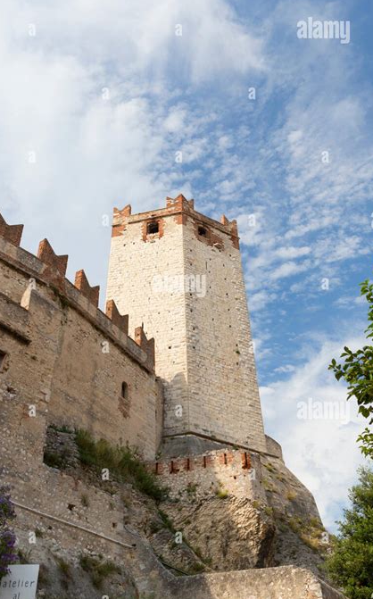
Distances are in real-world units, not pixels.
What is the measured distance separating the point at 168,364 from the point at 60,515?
1240 centimetres

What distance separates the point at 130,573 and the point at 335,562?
18.5ft

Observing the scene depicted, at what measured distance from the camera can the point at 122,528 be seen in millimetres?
13902

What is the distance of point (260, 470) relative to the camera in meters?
17.4

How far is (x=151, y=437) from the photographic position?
20.7m

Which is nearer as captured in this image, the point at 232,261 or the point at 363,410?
the point at 363,410

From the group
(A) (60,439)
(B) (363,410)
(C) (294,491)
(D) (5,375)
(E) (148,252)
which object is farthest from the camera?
(E) (148,252)

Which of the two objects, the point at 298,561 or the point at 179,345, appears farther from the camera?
the point at 179,345

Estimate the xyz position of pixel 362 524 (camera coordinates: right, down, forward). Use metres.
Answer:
(4.64, 5.92, 15.83)

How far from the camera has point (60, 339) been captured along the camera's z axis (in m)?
17.2

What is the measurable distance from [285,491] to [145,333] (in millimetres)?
8453

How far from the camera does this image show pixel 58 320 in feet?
47.3

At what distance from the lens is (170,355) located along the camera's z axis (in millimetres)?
24498

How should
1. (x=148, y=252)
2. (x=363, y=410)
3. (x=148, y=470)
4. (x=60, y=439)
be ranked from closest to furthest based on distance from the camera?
(x=363, y=410) < (x=60, y=439) < (x=148, y=470) < (x=148, y=252)

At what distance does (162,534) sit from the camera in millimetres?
15426

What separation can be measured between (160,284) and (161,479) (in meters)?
11.0

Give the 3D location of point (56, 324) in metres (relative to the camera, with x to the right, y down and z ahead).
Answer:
(-3.08, 0.59, 14.24)

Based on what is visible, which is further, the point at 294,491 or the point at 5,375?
the point at 294,491

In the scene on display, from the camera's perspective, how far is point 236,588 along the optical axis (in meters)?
11.8

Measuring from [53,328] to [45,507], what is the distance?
4.10 m

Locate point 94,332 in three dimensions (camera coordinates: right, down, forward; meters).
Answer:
(-2.96, 1.06, 19.22)

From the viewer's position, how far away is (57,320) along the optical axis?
1436 cm

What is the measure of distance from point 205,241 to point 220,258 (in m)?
1.15
